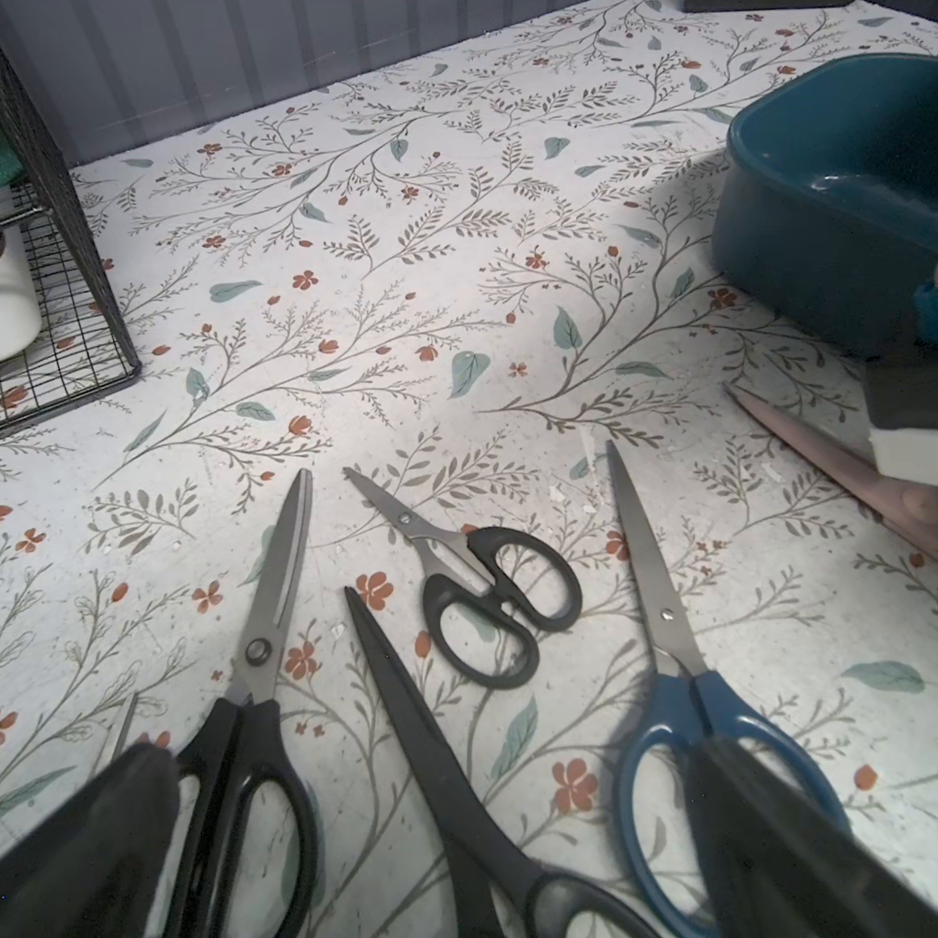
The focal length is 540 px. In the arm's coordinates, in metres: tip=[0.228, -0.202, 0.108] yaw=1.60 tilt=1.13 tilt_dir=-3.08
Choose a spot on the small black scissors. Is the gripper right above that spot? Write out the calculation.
Small black scissors: at (476, 546)
Going straight down, the gripper lands at: (448, 829)
Error right in the picture ≈ 0.015 m
Error up in the picture ≈ 0.094 m
Picture right, in the arm's axes = (cos(yaw), sin(yaw)) = (cos(1.60), sin(1.60)) = (-0.029, 1.000)
Picture up, in the arm's axes = (-sin(yaw), cos(yaw)) = (-1.000, -0.029)
Move = error right × picture right + error up × picture up = 0.015 × (-0.029, 1.000) + 0.094 × (-1.000, -0.029) = (-0.094, 0.012) m
Goal = tip + move = (0.228, -0.202) + (-0.094, 0.012) = (0.134, -0.190) m
Distance to move = √((-0.094)² + 0.012²) = 0.095 m
Lined up (within 0.02 m)? 0.095 ≥ 0.02, so no
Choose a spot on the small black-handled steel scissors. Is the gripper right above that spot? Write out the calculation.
Small black-handled steel scissors: at (234, 754)
Going straight down, the gripper lands at: (448, 829)
Error right in the picture ≈ -0.071 m
Error up in the picture ≈ 0.021 m
Picture right, in the arm's axes = (cos(yaw), sin(yaw)) = (cos(1.60), sin(1.60)) = (-0.029, 1.000)
Picture up, in the arm's axes = (-sin(yaw), cos(yaw)) = (-1.000, -0.029)
Move = error right × picture right + error up × picture up = -0.071 × (-0.029, 1.000) + 0.021 × (-1.000, -0.029) = (-0.019, -0.072) m
Goal = tip + move = (0.228, -0.202) + (-0.019, -0.072) = (0.209, -0.274) m
Distance to move = √((-0.019)² + (-0.072)²) = 0.074 m
Lined up (within 0.02 m)? 0.074 ≥ 0.02, so no
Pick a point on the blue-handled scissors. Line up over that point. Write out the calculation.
Blue-handled scissors: at (696, 711)
Going straight down, the gripper lands at: (448, 829)
Error right in the picture ≈ 0.083 m
Error up in the picture ≈ 0.030 m
Picture right, in the arm's axes = (cos(yaw), sin(yaw)) = (cos(1.60), sin(1.60)) = (-0.029, 1.000)
Picture up, in the arm's axes = (-sin(yaw), cos(yaw)) = (-1.000, -0.029)
Move = error right × picture right + error up × picture up = 0.083 × (-0.029, 1.000) + 0.030 × (-1.000, -0.029) = (-0.032, 0.082) m
Goal = tip + move = (0.228, -0.202) + (-0.032, 0.082) = (0.196, -0.120) m
Distance to move = √((-0.032)² + 0.082²) = 0.088 m
Lined up before moving (within 0.02 m)? 0.088 ≥ 0.02, so no
